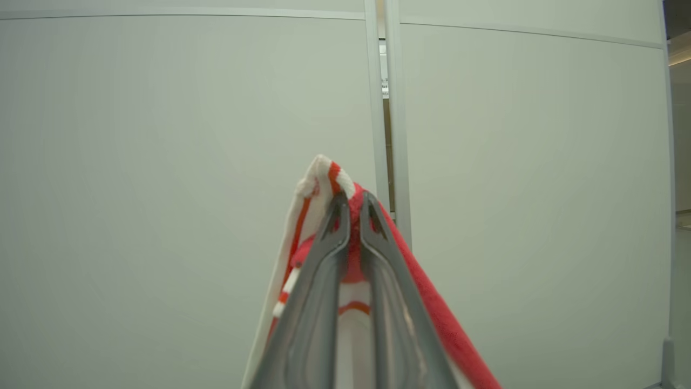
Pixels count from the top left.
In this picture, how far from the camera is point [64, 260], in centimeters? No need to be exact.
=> Approx. 53 centimeters.
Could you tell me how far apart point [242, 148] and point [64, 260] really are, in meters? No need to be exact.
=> Approx. 0.45 meters.
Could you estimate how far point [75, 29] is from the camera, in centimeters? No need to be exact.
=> Approx. 54 centimeters.
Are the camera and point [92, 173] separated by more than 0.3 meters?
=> Yes.
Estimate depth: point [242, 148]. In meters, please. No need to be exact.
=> Approx. 0.60 meters.
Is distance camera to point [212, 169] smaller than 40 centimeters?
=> No.
